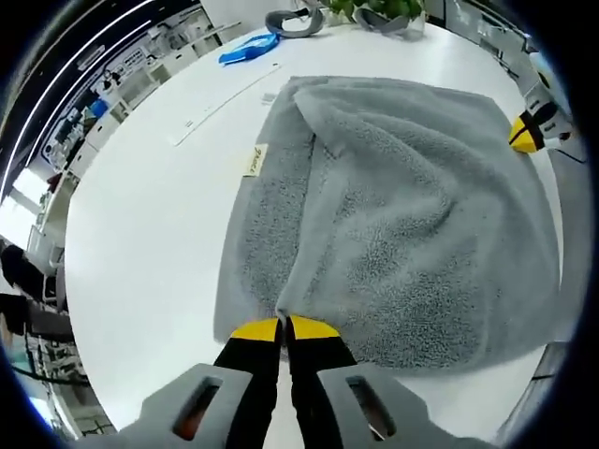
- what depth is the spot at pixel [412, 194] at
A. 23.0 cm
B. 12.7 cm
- B. 12.7 cm
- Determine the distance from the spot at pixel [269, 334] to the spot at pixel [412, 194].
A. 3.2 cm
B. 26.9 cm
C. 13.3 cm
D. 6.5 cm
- C. 13.3 cm
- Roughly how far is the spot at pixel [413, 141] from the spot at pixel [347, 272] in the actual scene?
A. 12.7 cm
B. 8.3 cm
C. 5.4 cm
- A. 12.7 cm
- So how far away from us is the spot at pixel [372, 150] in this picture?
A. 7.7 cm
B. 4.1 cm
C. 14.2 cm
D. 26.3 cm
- C. 14.2 cm
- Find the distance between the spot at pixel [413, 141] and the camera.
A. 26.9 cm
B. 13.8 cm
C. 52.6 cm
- B. 13.8 cm
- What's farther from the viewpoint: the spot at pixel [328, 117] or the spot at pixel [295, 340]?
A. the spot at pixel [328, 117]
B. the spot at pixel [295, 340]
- A. the spot at pixel [328, 117]
